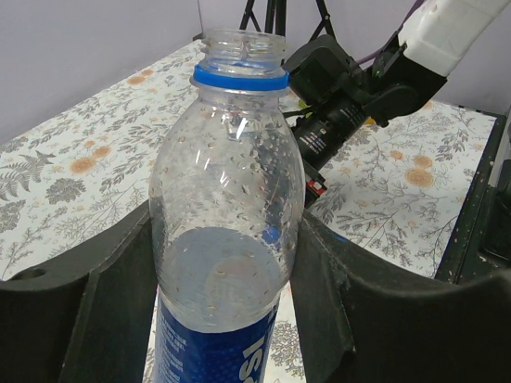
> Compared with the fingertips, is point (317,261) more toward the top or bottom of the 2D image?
Point (317,261) is nearer the bottom of the 2D image than the fingertips.
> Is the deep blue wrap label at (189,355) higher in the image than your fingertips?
No.
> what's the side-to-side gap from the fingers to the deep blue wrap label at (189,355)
I'd say 12 mm to the left.
